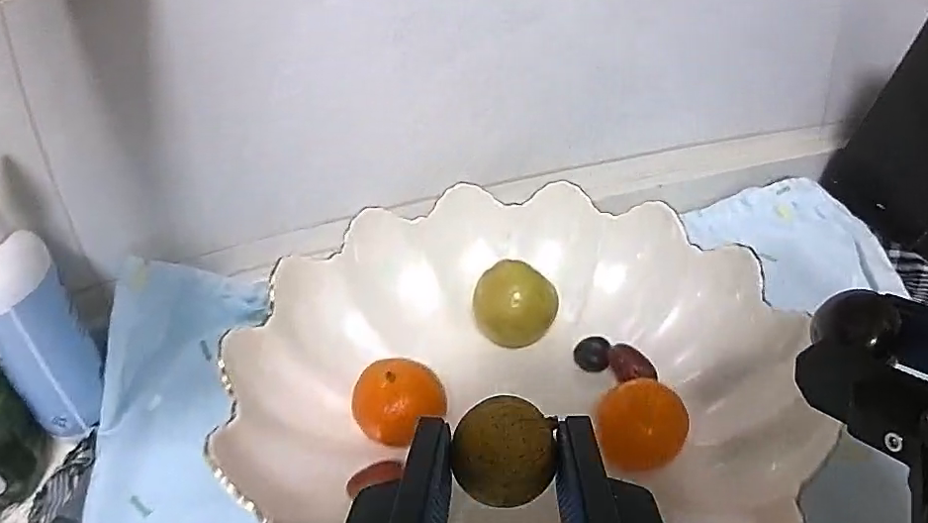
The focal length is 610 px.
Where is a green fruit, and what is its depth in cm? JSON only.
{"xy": [515, 305], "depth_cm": 33.1}
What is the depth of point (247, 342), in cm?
27.7
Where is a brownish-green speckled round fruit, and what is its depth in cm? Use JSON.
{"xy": [506, 451], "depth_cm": 11.2}
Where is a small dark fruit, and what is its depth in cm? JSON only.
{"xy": [590, 355], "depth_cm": 33.4}
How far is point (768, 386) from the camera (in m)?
0.277
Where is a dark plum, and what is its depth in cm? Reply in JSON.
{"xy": [857, 320], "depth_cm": 13.9}
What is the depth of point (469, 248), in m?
0.374
